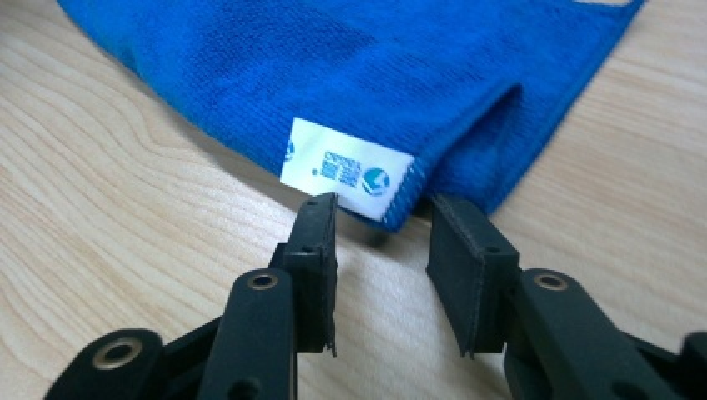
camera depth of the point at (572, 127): 128 mm.
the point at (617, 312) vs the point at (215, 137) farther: The point at (215, 137).
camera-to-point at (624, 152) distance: 120 mm.
